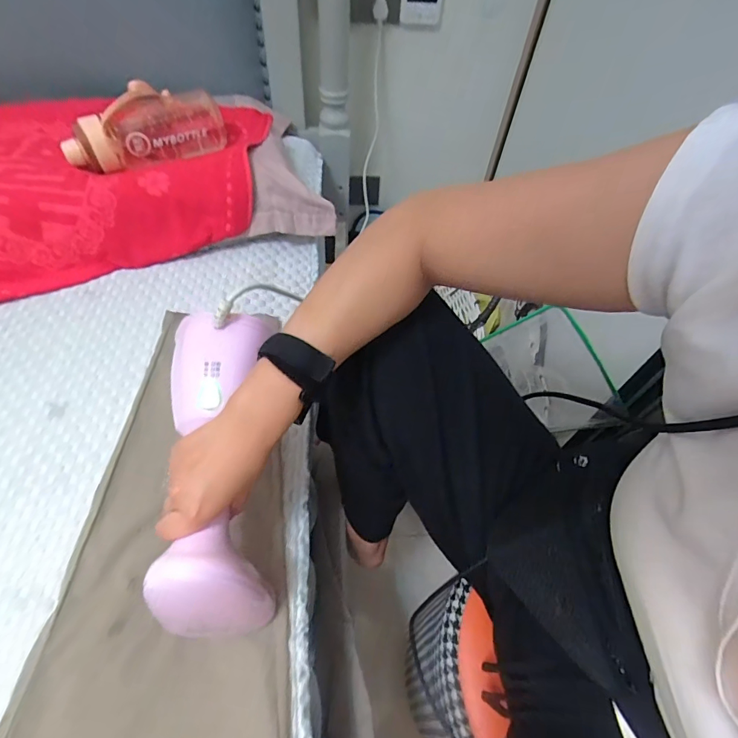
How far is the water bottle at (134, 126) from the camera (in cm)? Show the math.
Opposite edges: (60, 144), (220, 111)
Real size ~ 23.7 cm
Size in pixels = sqrt((220 - 60)**2 + (144 - 111)**2) = 163 px
Focal length ~ 430 px
Distance = focal length * real size / size in pixels = 430 * 23.7 / 163 = 62.5 cm
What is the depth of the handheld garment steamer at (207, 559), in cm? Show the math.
Opposite edges: (211, 315), (207, 635)
Real size ~ 28.3 cm
Size in pixels = sqrt((211 - 207)**2 + (635 - 315)**2) = 320 px
Distance = focal length * real size / size in pixels = 430 * 28.3 / 320 = 38.0 cm
